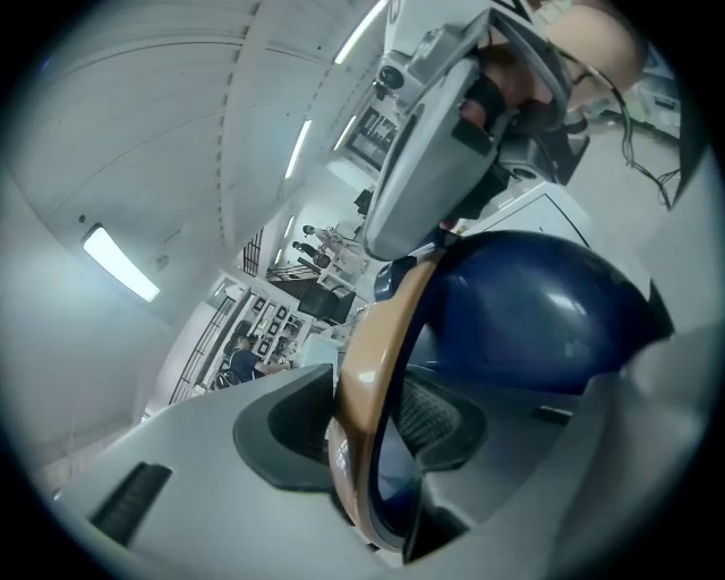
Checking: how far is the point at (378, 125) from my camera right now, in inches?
185.7
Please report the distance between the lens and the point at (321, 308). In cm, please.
240.9
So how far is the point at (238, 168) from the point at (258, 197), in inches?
49.8
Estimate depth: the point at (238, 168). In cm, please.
191.8
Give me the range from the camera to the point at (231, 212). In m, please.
2.299
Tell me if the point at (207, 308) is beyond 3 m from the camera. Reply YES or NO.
YES
